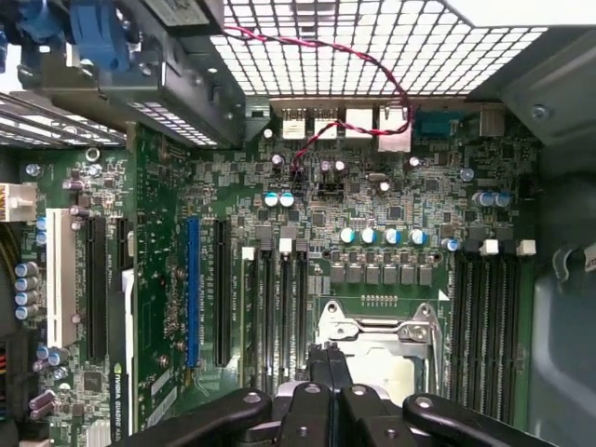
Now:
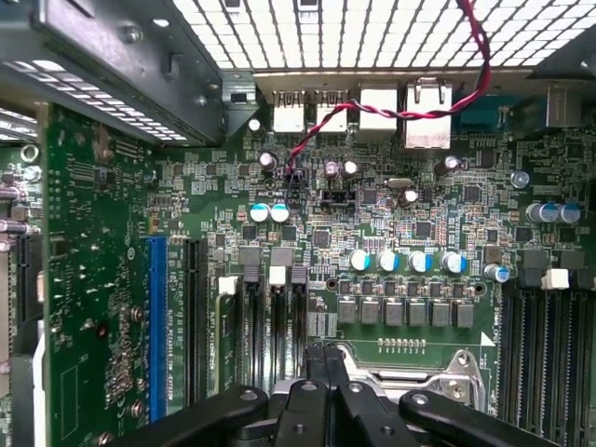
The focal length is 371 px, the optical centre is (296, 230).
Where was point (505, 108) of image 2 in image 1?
[455, 121]
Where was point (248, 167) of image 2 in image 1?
[262, 165]
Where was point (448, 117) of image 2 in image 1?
[408, 130]
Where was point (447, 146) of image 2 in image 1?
[408, 150]
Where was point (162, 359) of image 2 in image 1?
[196, 313]
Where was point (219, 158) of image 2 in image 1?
[240, 158]
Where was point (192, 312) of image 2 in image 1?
[220, 275]
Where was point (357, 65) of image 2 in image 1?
[343, 93]
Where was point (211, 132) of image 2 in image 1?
[234, 138]
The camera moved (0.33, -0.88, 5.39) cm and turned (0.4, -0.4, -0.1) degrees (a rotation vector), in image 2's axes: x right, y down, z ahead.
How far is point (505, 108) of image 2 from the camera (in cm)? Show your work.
In image 1: (455, 121)
Lens distortion: small
With the camera's turn undone = (455, 121) rotated by (-0.4, 0.4, 0.1) degrees = (458, 124)
Shift in x = 458 - 505 = -47 px
Pixels from centre = 458 - 296 = 162 px
Depth = (focal length * move right - pixels from centre * move ahead) / shift = (371 * 0.33 - 162 * 5.39) / (-47) = (122.43 - 873.18) / (-47) = -750.75 / (-47) = 16.0 cm
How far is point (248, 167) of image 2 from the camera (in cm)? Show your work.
In image 1: (262, 165)
Lens distortion: small
With the camera's turn undone = (262, 165) rotated by (-0.4, 0.4, 0.1) degrees = (265, 168)
Shift in x = 265 - 248 = 17 px
Pixels from centre = 265 - 296 = -31 px
Depth = (focal length * move right - pixels from centre * move ahead) / shift = (371 * 0.33 - (-31) * 5.39) / 17 = (122.43 - (-167.09)) / 17 = 289.52 / 17 = 17.0 cm
